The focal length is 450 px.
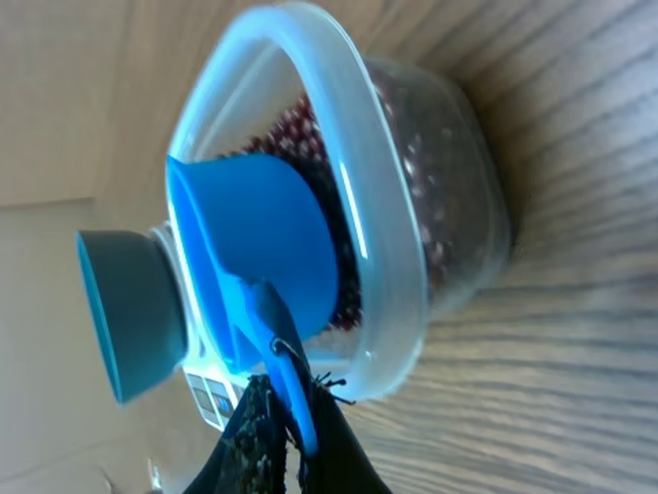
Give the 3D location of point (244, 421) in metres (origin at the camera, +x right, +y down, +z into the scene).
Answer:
(-0.014, 0.029, 0.072)

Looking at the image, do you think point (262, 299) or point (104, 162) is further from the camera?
point (104, 162)

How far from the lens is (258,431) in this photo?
69mm

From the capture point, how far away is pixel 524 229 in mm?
148

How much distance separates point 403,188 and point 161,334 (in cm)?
32.3

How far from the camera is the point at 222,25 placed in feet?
0.992

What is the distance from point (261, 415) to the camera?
0.245 ft

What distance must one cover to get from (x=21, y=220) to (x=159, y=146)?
0.766m

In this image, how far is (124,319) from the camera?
0.341 metres

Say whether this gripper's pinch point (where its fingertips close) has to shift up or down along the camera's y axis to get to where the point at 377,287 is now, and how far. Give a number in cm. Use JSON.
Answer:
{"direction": "up", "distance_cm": 2.6}

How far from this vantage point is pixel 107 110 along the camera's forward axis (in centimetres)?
71.6

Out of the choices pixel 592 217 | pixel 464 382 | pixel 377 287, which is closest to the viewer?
pixel 377 287

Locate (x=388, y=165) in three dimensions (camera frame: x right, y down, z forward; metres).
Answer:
(0.013, -0.018, 0.098)

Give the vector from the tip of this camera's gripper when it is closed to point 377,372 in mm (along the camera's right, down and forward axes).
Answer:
(17, -5, 11)

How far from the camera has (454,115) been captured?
0.138m

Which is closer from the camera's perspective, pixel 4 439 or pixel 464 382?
pixel 464 382

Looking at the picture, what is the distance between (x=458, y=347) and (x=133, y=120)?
0.544 metres

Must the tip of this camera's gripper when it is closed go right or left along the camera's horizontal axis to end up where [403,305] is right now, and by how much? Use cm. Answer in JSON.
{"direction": "right", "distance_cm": 2.2}

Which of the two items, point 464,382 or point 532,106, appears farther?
point 464,382

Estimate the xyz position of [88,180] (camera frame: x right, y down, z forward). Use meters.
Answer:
(-0.560, -0.155, 0.999)

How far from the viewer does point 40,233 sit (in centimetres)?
104.5

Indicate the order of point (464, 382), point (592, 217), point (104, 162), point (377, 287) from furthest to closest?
point (104, 162) → point (464, 382) → point (592, 217) → point (377, 287)

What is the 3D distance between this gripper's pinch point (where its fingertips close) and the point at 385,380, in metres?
0.024

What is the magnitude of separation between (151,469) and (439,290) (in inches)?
49.43

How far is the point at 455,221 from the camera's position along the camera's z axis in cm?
12.5

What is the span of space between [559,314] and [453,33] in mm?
100

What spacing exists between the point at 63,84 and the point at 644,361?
2.360ft
